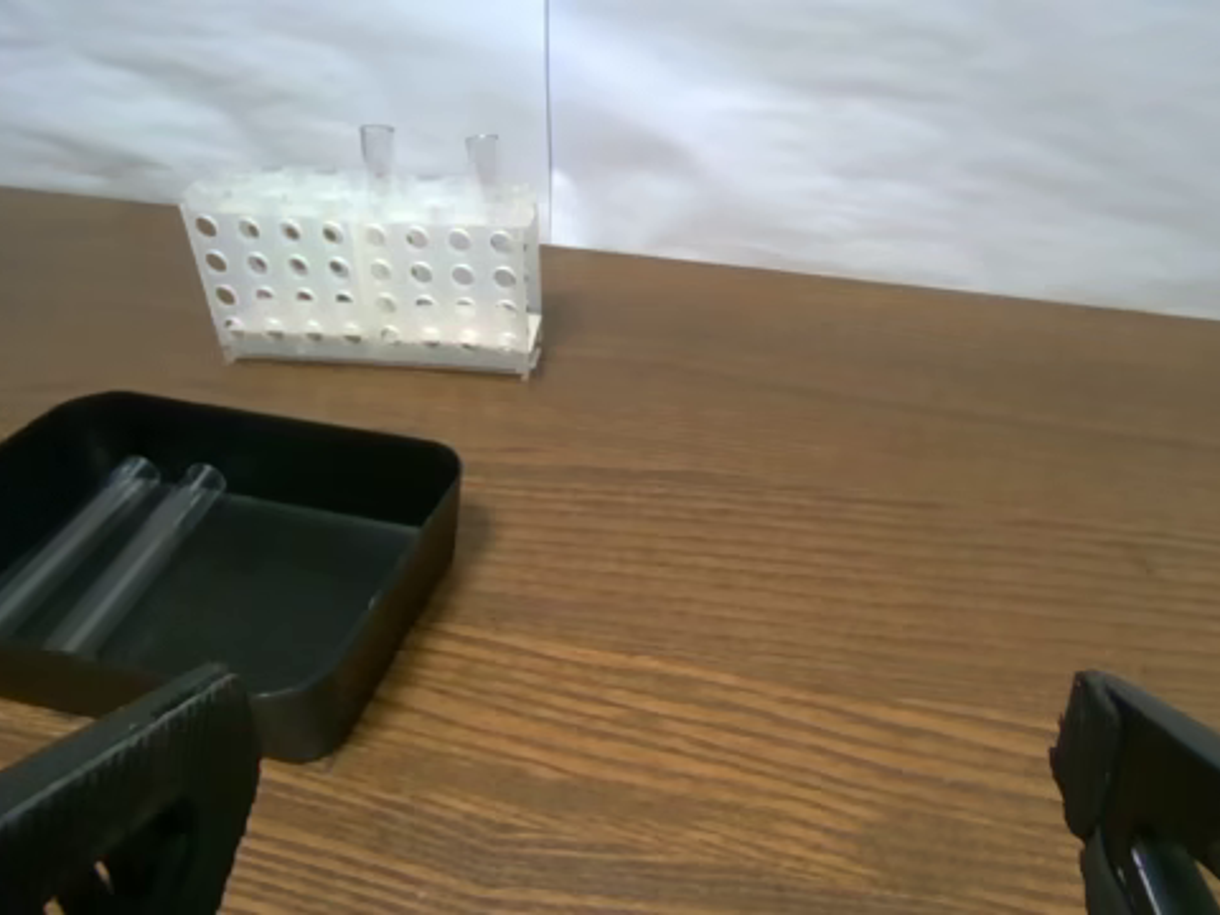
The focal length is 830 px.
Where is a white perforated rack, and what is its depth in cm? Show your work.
Position in the image: (367, 268)
Endpoints: (190, 237), (538, 255)
Apparent size = √((538 − 190)² + (255 − 237)²) = 348 px
Actual size ≈ 18.3 cm
Depth = focal length × actual size / apparent size = 830 × 18.3 / 348 = 43.6 cm
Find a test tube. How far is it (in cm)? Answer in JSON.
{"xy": [118, 585], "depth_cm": 32.1}
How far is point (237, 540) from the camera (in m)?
0.35
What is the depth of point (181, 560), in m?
0.34
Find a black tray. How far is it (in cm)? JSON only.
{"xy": [288, 593], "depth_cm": 32.6}
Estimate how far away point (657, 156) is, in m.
0.58
